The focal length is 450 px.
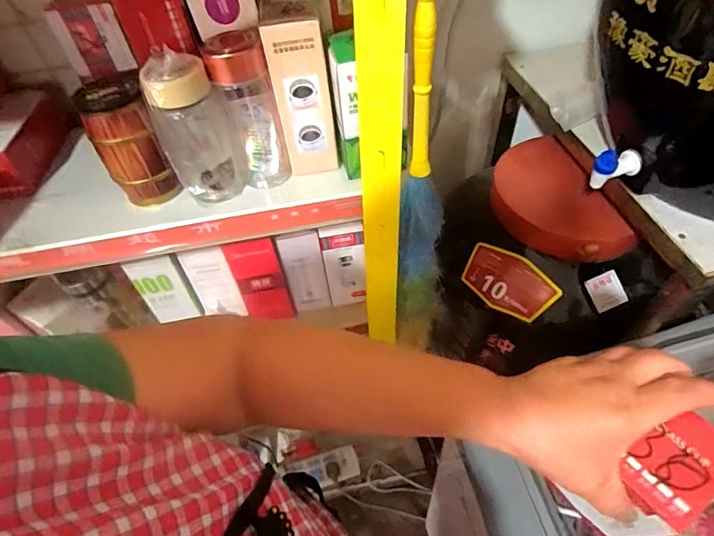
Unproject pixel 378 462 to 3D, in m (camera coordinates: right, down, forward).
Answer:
(0.058, 0.513, 1.184)

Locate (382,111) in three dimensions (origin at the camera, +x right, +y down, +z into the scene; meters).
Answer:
(0.023, -0.137, 0.395)

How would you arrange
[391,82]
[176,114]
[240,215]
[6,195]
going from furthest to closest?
[6,195], [240,215], [176,114], [391,82]

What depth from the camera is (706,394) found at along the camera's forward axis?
271mm

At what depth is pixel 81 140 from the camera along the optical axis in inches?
27.60

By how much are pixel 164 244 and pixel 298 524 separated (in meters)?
0.379

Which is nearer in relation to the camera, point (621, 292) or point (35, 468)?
point (35, 468)

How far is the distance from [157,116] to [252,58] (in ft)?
0.414

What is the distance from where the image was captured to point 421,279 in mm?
566

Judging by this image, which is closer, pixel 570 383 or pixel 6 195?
pixel 570 383

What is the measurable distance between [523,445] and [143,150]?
486 mm

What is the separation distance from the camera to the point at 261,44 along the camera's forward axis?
1.507 ft

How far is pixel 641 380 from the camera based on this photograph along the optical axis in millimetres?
285

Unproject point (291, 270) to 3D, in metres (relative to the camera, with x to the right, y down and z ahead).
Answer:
(-0.106, 0.005, 0.723)

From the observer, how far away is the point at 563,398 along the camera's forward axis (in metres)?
0.282

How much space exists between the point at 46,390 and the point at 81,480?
4.4cm

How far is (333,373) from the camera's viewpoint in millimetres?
305

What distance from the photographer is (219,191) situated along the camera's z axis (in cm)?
56.7

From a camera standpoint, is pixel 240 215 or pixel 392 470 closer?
pixel 240 215

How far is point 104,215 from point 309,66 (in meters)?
0.313

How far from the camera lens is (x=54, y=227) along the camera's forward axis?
545 mm

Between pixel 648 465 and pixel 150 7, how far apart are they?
595 mm

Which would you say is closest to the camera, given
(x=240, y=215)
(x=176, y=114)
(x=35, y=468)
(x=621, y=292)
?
(x=35, y=468)
